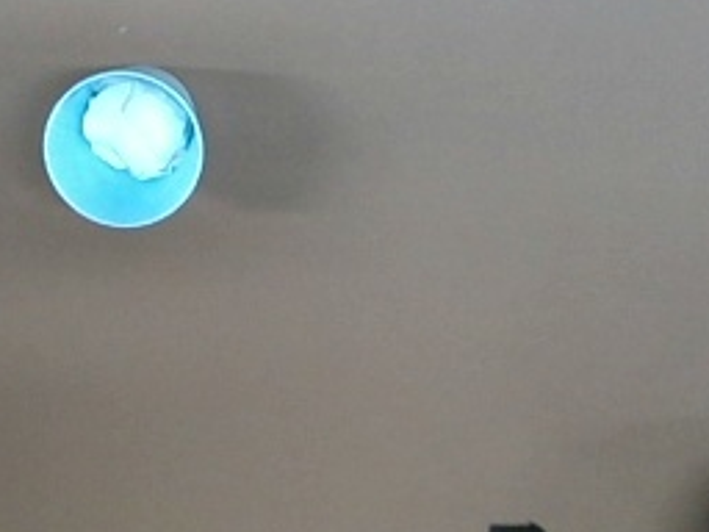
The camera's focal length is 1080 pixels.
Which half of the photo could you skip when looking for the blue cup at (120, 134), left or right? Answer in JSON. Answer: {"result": "right"}
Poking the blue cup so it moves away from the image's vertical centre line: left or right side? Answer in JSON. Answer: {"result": "right"}
